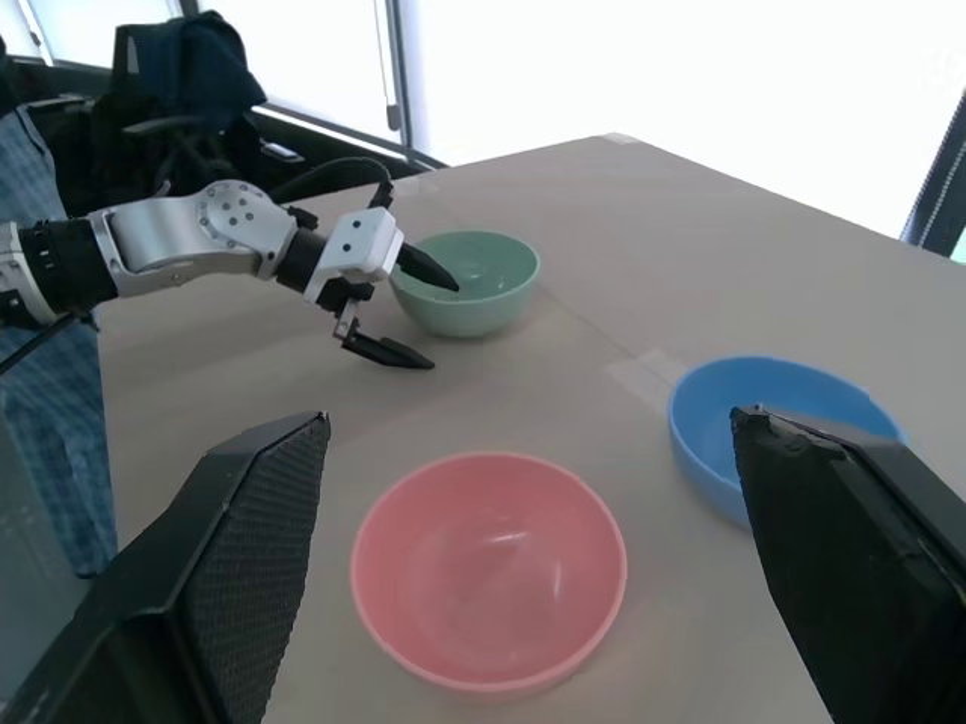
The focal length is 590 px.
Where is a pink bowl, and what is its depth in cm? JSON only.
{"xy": [491, 557], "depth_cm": 34.1}
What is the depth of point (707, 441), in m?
0.39
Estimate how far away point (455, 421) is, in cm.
43.2
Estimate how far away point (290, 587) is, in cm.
8.3
